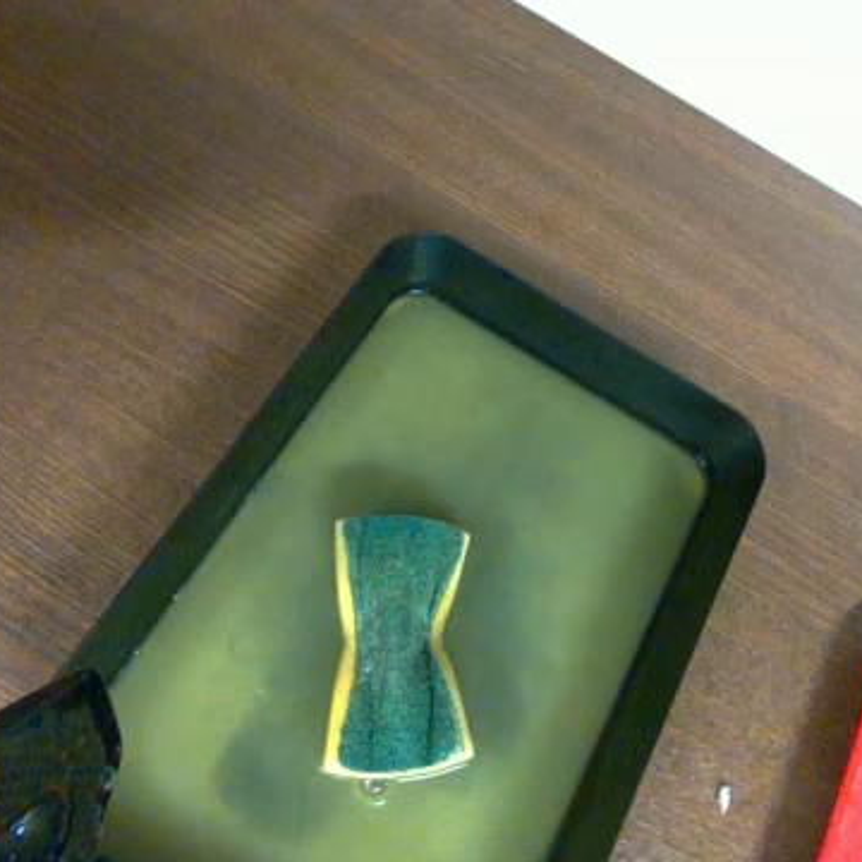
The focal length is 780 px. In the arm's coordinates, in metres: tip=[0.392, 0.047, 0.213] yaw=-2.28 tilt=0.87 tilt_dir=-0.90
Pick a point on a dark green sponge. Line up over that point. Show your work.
Dark green sponge: pixel (398, 733)
Going straight down, the gripper lands at: (375, 736)
Gap right in the picture ≈ 0.008 m
Gap up in the picture ≈ 0.000 m
Picture right, in the arm's axes = (cos(yaw), sin(yaw)) = (cos(-2.28), sin(-2.28)) = (-0.651, -0.759)
Picture up, in the arm's axes = (-sin(yaw), cos(yaw)) = (0.759, -0.651)
Move = gap right × picture right + gap up × picture up = 0.008 × (-0.651, -0.759) + 0.000 × (0.759, -0.651) = (-0.005, -0.006) m
Target = tip + move = (0.392, 0.047) + (-0.005, -0.006) = (0.387, 0.041) m
Distance to move = √((-0.005)² + (-0.006)²) = 0.008 m
Lined up before moving (within 0.02 m)? 0.008 < 0.02, so yes
